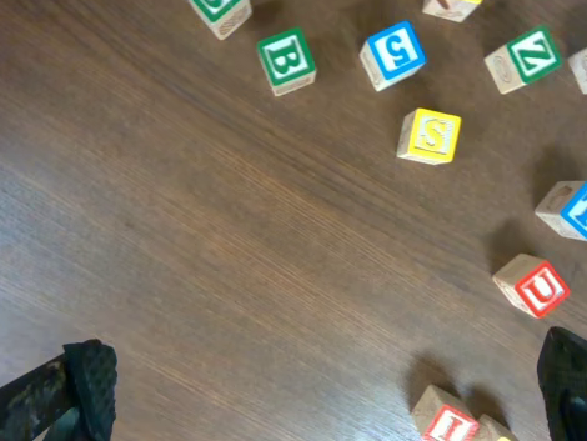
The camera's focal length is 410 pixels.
**A person stands in front of the camera, facing it. Which of their hands, left or right, is nearer to the block @ [391, 55]?**
left

**Turn the picture upside down. Is the cube @ [577, 209] now to the right or left of the block @ [391, 55]?**
left

